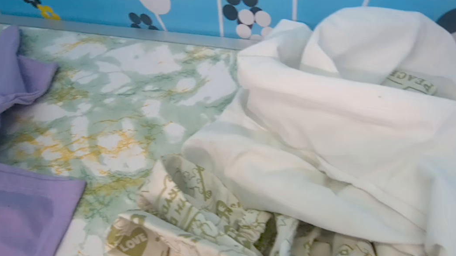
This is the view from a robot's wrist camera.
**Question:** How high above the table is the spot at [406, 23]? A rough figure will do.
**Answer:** It's 87 mm up.

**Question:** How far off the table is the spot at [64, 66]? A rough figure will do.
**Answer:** Its height is 0 mm.

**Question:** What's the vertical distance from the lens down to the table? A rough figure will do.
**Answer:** The camera is at 327 mm.

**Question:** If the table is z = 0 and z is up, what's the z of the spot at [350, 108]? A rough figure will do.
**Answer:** Its height is 121 mm.

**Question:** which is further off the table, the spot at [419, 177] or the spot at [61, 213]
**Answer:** It's the spot at [419, 177].

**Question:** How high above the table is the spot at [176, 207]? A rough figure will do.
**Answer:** Its height is 97 mm.

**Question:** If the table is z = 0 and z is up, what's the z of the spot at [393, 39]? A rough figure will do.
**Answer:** Its height is 81 mm.

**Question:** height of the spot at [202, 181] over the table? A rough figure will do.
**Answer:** Its height is 40 mm.

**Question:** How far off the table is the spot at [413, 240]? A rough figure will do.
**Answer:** Its height is 110 mm.

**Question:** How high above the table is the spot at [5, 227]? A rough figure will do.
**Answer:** Its height is 26 mm.

